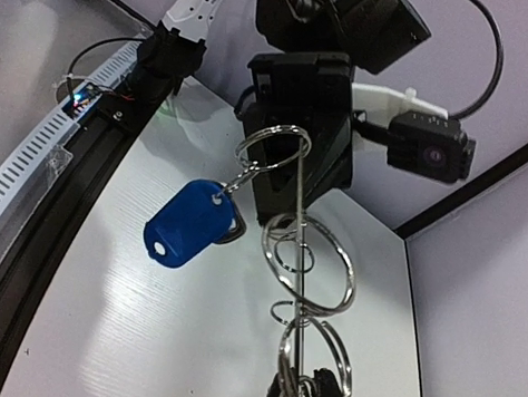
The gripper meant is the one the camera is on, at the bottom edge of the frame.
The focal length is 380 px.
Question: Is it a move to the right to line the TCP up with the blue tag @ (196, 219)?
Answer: no

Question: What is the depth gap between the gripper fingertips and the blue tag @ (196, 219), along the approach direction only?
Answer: 0.046 meters

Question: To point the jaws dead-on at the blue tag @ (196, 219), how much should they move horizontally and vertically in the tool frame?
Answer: left 0.037 meters, then up 0.026 meters

